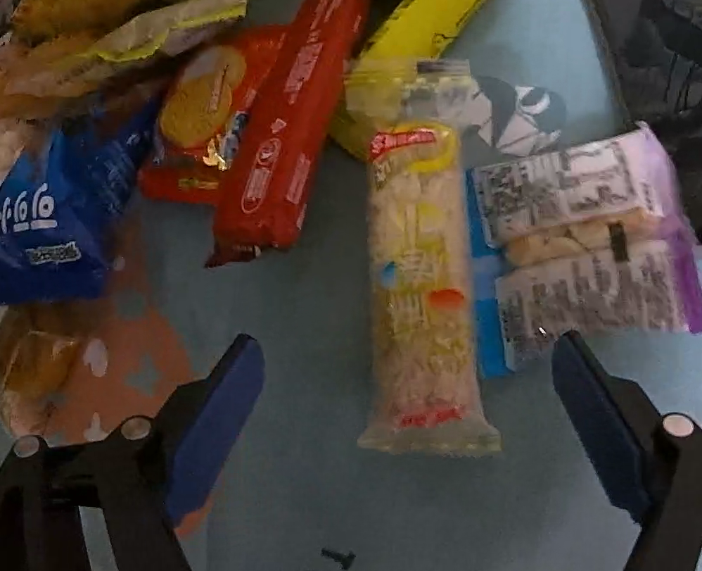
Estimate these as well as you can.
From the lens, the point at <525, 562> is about 12.4cm away.
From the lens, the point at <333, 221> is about 15.2cm away.
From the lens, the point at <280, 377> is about 15.0cm away.
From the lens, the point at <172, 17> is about 12.8cm away.
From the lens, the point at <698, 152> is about 12.0cm away.
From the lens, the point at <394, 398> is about 11.8cm away.
